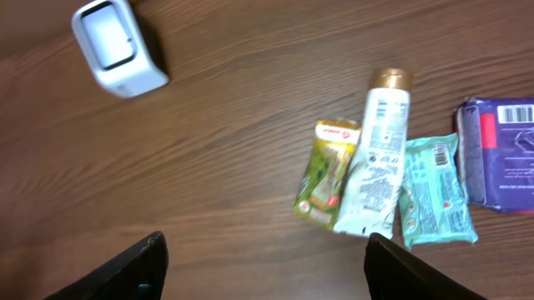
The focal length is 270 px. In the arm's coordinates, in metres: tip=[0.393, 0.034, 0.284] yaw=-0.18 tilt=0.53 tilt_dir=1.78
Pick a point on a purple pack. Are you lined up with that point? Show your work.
Purple pack: at (494, 120)
Spot straight below the gripper: (309, 189)
Gap right in the image ≈ 0.195 m
Gap up in the image ≈ 0.077 m
Image right, in the arm's axes = (cos(yaw), sin(yaw)) = (cos(-0.18), sin(-0.18)) = (0.984, -0.179)
Image up, in the arm's axes = (-sin(yaw), cos(yaw)) = (0.179, 0.984)
Move = gap right × image right + gap up × image up = 0.195 × (0.984, -0.179) + 0.077 × (0.179, 0.984) = (0.206, 0.041) m
Target = tip + move = (0.393, 0.034) + (0.206, 0.041) = (0.599, 0.075) m
Length of the move = √(0.206² + 0.041²) = 0.210 m
Lined up (within 0.02 m)? 0.210 ≥ 0.02, so no
